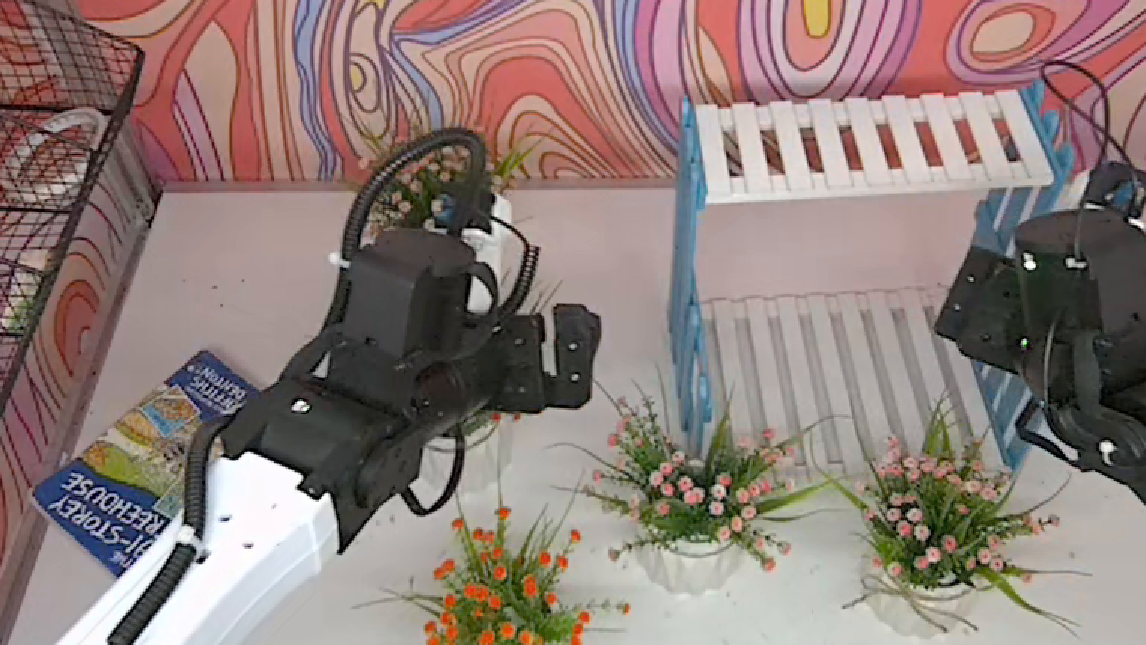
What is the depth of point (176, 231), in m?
1.239
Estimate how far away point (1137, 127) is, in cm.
123.7
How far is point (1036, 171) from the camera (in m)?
0.858
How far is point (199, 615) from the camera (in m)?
0.469
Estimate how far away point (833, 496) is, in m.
0.846
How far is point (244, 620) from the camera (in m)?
0.501
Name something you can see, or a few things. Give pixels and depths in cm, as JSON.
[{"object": "clear tape roll", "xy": [53, 149], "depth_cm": 89.1}, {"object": "orange flower pot front", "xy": [494, 627], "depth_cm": 74.9}]
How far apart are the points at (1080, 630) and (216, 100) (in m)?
0.962
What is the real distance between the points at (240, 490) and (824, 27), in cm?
80.6
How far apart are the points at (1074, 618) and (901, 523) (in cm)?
12.9
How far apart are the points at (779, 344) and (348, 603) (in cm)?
48.9
